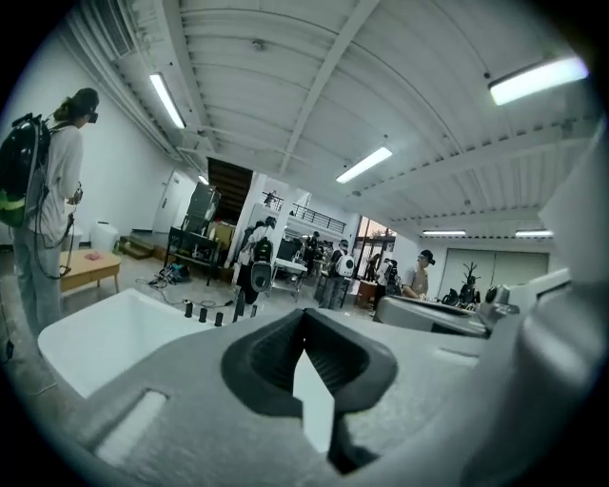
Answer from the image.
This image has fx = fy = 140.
From this vantage point, how far off is pixel (x=369, y=122), in metres?
Roughly 1.37 meters
Where along the depth axis is pixel (x=212, y=214), counting from the camera, in metres?
Roughly 3.09 meters
closest to cam between pixel (x=205, y=155) and pixel (x=383, y=313)?
Pixel (x=383, y=313)
Can you tell how far pixel (x=370, y=217) is from the camera, in metres?
Roughly 3.81 meters
Could you estimate how far pixel (x=295, y=170) is from the camera, in metres?
Roughly 3.05 meters
Please verify whether the lens is less than 4 meters from pixel (x=211, y=223). Write 1 for yes and 0 for no.
1
how far between pixel (x=212, y=214) and pixel (x=295, y=170)
In metres, please.
Roughly 2.22 meters
